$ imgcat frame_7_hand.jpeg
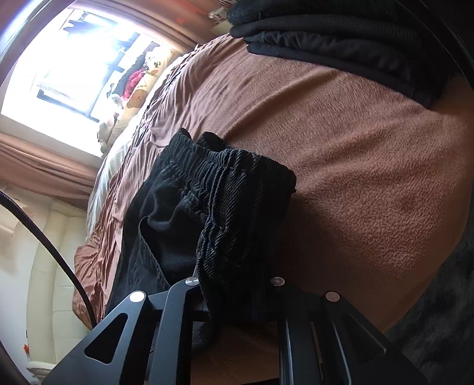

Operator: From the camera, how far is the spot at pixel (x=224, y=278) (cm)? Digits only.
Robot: 8.0
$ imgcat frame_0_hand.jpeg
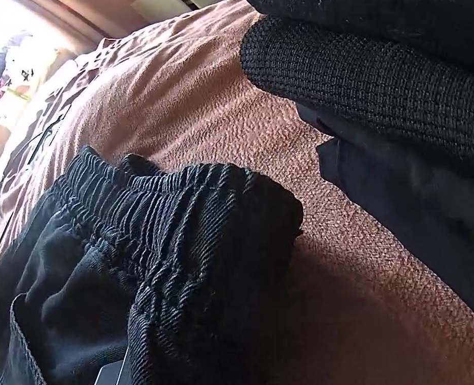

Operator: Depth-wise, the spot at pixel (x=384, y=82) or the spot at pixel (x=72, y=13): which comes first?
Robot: spot at pixel (x=384, y=82)
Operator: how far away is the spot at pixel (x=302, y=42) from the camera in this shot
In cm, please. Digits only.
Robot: 9.6
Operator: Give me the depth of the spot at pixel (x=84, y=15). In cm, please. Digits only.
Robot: 128.3
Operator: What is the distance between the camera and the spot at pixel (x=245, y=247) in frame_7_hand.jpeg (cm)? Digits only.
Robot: 8.3
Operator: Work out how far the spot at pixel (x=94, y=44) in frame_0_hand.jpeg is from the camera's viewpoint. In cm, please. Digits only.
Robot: 133.6
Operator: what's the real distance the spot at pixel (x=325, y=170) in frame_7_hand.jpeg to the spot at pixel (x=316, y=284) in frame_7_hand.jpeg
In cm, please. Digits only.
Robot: 7.1
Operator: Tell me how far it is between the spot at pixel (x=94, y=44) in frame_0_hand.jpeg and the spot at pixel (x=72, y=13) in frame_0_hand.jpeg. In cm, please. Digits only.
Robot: 21.0
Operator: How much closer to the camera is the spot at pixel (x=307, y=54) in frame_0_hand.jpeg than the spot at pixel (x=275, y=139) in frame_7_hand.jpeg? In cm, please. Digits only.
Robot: 4.7
